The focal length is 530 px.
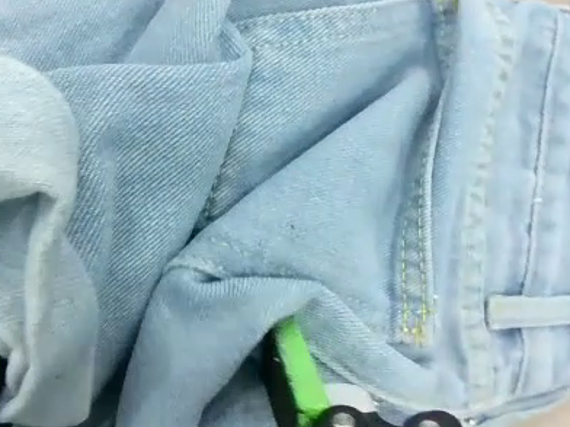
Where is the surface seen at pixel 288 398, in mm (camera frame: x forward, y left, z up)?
(110, -1, -40)

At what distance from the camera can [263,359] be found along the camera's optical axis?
0.133 metres

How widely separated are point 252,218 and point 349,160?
1.25 inches

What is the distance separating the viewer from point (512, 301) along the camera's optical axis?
0.173 m

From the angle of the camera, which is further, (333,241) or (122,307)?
(333,241)

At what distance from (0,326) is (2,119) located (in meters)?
0.043

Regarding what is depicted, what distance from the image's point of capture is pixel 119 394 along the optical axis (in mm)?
121

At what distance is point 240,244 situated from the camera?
12.9 centimetres

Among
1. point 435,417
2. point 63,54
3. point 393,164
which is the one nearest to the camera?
point 435,417

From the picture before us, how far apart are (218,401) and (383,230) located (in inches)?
2.59

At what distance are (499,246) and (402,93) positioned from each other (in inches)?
2.53

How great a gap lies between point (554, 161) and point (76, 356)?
0.169 meters

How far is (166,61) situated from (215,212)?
4.0cm

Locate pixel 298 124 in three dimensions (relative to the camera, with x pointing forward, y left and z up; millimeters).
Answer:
(140, -4, 24)

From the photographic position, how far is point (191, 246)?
128 millimetres

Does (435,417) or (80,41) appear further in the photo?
(80,41)

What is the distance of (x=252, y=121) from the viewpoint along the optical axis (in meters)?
0.135

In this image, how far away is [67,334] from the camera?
10.2 cm

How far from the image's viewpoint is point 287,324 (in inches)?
5.14

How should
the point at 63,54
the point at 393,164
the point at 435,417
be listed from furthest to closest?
the point at 393,164 > the point at 63,54 > the point at 435,417

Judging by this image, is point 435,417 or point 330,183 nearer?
point 435,417

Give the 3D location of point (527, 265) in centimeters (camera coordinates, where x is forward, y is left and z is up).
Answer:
(17.7, -8.8, -1.8)

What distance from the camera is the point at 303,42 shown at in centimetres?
13.9
